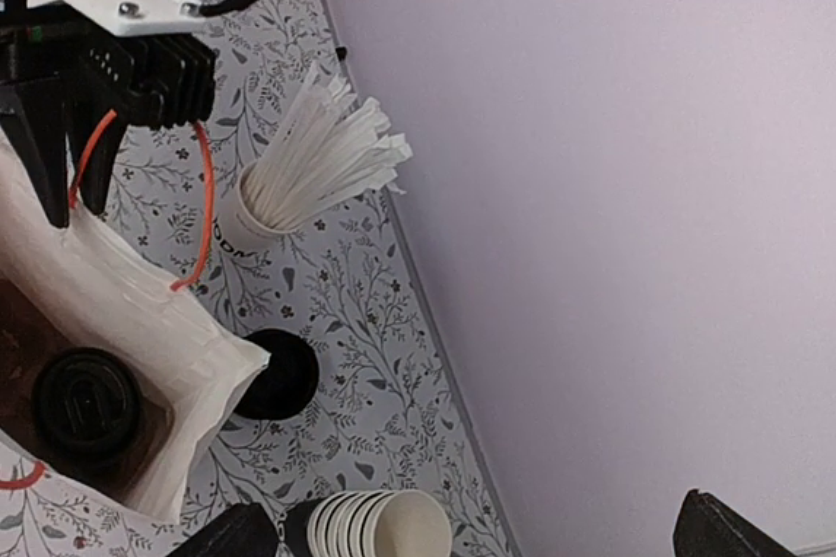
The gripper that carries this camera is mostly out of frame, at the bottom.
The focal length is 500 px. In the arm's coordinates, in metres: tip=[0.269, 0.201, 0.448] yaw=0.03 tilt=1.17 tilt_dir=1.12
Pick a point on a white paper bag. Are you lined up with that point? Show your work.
White paper bag: at (114, 304)
Spot straight below the gripper: (121, 502)
Gap right in the image ≈ -0.060 m
Gap up in the image ≈ 0.115 m
Image right, in the arm's axes = (cos(yaw), sin(yaw)) = (cos(0.03), sin(0.03)) = (1.000, 0.030)
Image up, in the arm's axes = (-sin(yaw), cos(yaw)) = (-0.030, 1.000)
Move = gap right × image right + gap up × image up = -0.060 × (1.000, 0.030) + 0.115 × (-0.030, 1.000) = (-0.063, 0.113) m
Goal = tip + move = (0.269, 0.201) + (-0.063, 0.113) = (0.206, 0.314) m
Distance to move = √((-0.063)² + 0.113²) = 0.129 m
Lined up (within 0.02 m)? 0.129 ≥ 0.02, so no
